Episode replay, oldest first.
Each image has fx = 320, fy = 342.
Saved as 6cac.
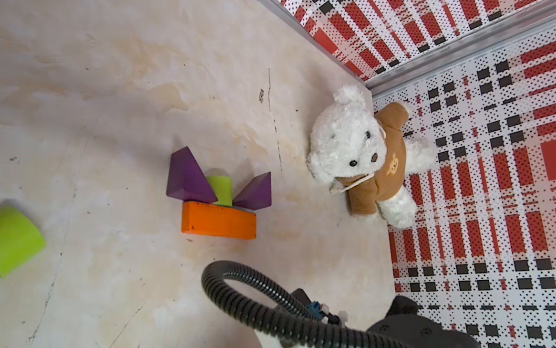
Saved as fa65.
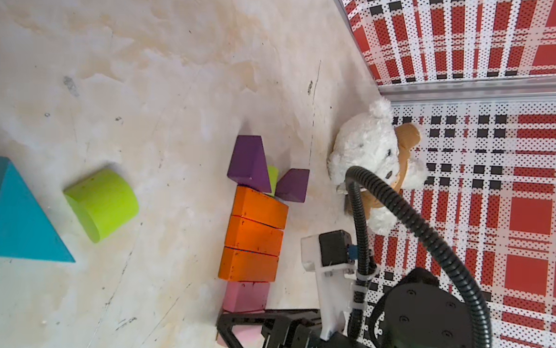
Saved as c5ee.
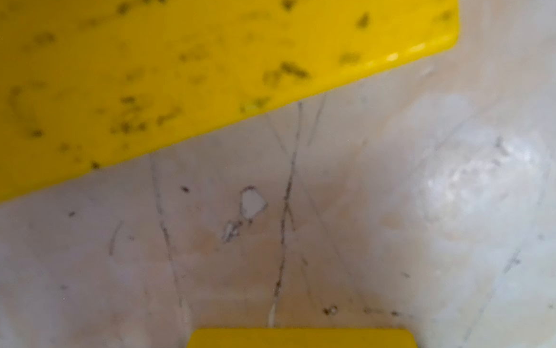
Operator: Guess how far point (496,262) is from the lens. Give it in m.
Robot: About 0.076 m from the camera.
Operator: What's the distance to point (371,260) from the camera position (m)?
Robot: 0.078 m, roughly.
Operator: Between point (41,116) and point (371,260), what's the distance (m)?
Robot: That's roughly 0.073 m.
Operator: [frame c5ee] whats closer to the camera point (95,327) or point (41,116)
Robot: Pretty sure it's point (41,116).
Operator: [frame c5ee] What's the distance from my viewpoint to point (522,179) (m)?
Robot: Estimated at 0.068 m.
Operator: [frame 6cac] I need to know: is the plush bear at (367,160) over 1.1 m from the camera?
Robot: no
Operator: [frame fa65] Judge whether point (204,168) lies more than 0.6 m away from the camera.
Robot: no
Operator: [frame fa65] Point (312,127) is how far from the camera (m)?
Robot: Approximately 0.477 m.
